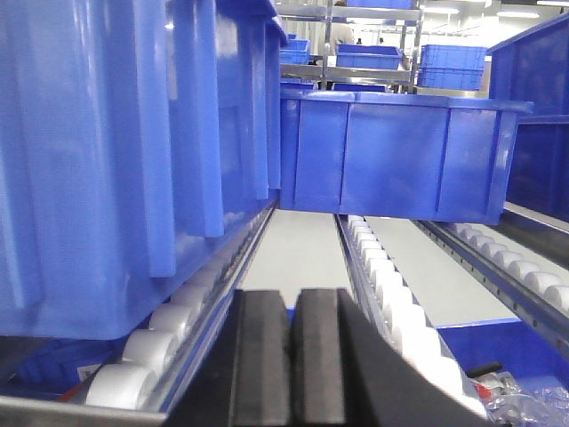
Measured from the camera, the closer of the bin near (x=107, y=161) and pixel (x=455, y=383) is the bin near (x=107, y=161).
In camera coordinates, pixel (x=82, y=303) has a depth of 7.7 in.
The depth of pixel (x=465, y=105) is 22.5 in.
Relative to the camera, pixel (x=144, y=313) sits at a depth of 8.7 in.
From pixel (x=144, y=313) to the bin near (x=107, y=161) it is 3.3 in.
